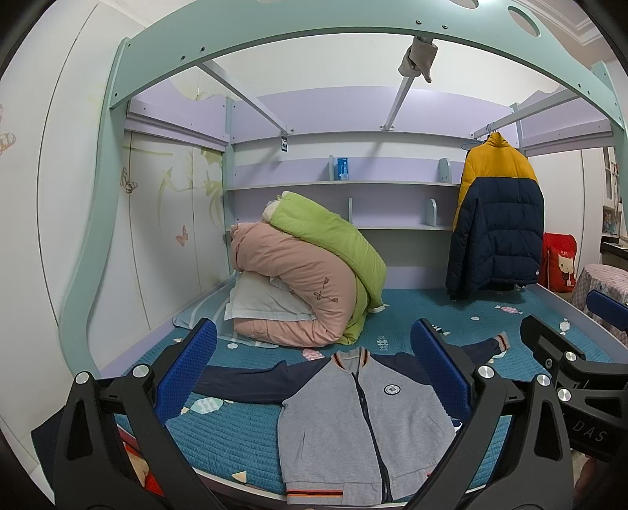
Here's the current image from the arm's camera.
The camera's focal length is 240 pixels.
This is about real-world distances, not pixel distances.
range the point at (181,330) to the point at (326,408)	0.730 m
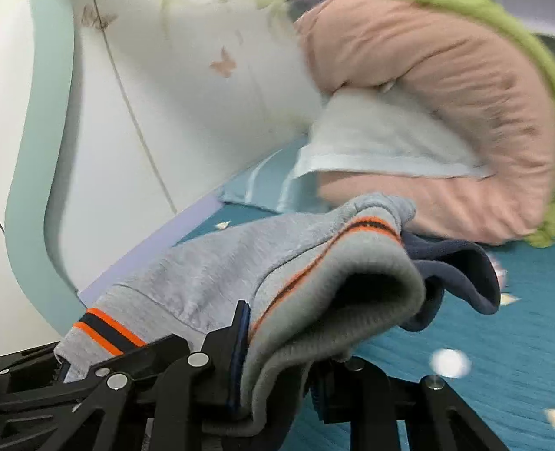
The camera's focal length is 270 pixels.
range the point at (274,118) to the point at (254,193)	0.323 m
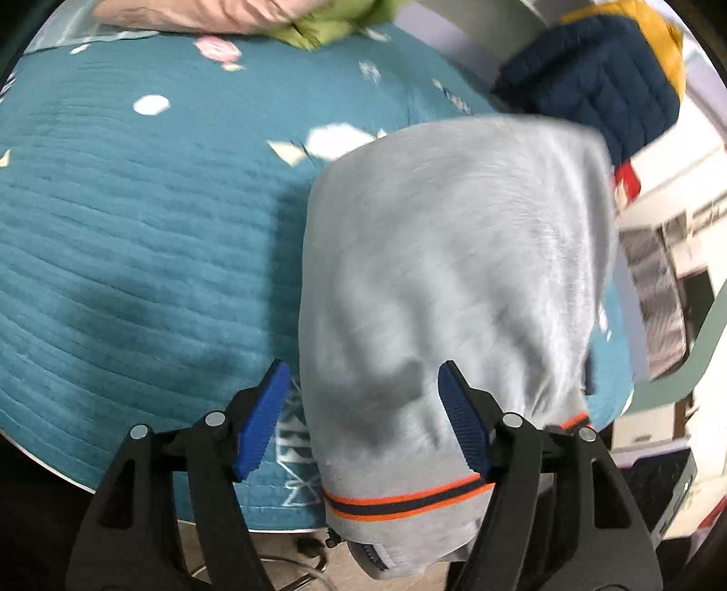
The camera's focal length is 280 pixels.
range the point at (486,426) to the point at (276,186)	0.238 m
